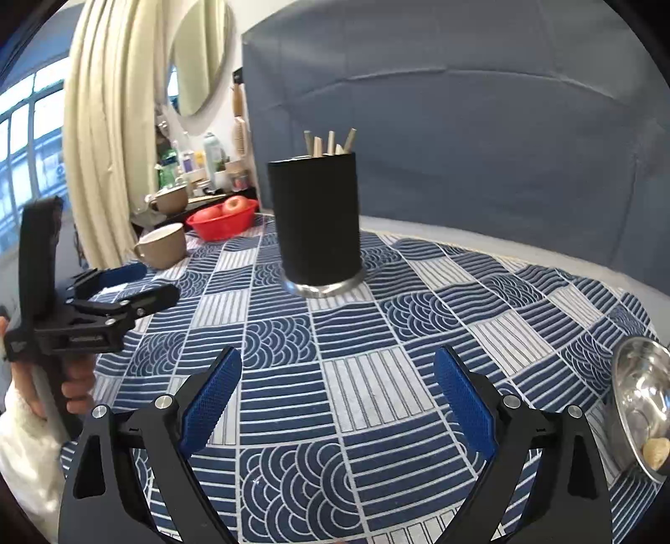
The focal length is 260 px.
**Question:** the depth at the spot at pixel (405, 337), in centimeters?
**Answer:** 23.5 cm

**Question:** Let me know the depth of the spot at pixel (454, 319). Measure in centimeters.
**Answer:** 24.8 cm

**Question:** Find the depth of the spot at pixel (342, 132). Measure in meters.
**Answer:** 0.495 m

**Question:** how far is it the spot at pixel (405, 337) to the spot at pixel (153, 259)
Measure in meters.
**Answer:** 0.457 m

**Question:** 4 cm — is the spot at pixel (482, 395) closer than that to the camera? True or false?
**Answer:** false

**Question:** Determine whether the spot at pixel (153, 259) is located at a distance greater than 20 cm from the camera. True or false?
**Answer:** true

